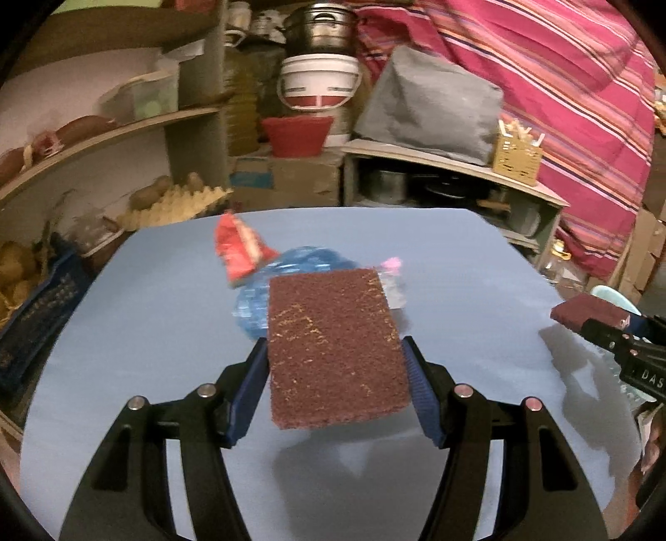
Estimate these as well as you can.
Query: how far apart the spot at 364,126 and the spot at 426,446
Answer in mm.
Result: 968 mm
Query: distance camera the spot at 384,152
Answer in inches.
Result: 26.4 in
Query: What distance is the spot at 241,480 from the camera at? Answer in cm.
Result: 12.5 cm
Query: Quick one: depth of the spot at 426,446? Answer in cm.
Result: 14.9 cm
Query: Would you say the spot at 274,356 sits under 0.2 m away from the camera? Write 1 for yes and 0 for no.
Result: 1
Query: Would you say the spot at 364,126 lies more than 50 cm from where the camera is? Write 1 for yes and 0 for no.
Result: 1
